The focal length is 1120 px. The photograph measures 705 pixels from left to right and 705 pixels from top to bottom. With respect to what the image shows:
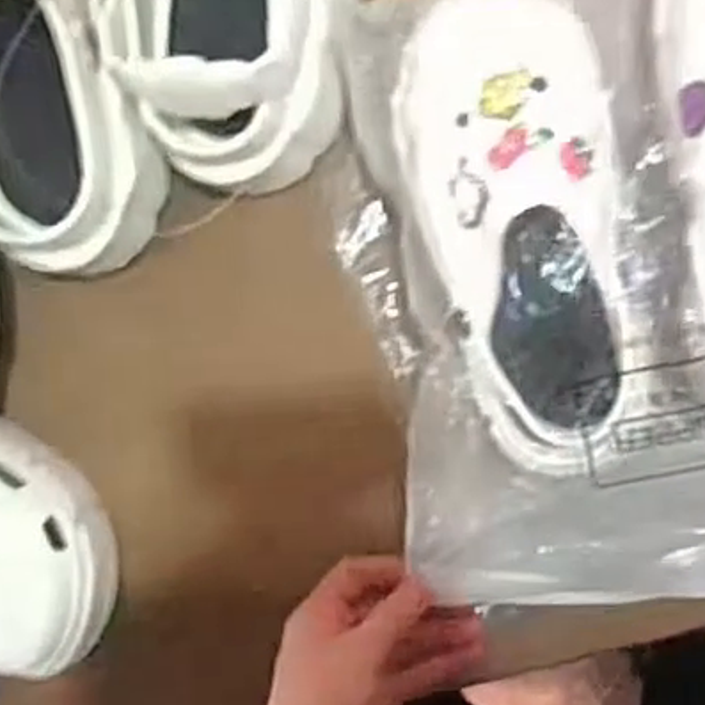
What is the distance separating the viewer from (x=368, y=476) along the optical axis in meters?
0.64

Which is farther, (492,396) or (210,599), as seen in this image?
(210,599)

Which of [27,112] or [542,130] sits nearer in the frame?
[542,130]

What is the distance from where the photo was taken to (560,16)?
21.41 inches

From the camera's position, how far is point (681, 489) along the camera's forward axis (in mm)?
516

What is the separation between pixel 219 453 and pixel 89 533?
85 mm

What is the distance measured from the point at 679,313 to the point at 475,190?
0.363 feet

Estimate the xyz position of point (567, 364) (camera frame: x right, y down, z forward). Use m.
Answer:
(0.099, 0.006, 0.517)

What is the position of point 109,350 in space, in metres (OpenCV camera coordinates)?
(-0.133, 0.001, 0.648)

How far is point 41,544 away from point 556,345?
0.29 metres

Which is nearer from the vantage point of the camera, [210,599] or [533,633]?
[533,633]

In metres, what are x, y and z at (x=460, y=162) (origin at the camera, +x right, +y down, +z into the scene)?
(0.051, -0.087, 0.538)

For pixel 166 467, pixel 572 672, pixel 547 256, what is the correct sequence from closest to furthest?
pixel 547 256 < pixel 166 467 < pixel 572 672

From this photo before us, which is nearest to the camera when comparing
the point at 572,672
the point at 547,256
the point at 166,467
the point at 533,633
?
the point at 547,256

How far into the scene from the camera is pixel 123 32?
1.859 feet

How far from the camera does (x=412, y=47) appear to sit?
21.74 inches

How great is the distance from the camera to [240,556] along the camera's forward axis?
0.65 meters

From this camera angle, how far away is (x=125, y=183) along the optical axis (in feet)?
1.95

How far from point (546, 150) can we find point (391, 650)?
239 mm

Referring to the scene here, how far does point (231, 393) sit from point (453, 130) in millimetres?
199

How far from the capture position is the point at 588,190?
51.7cm

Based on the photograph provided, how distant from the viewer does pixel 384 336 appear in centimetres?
61.3

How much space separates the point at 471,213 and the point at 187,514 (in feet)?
0.82
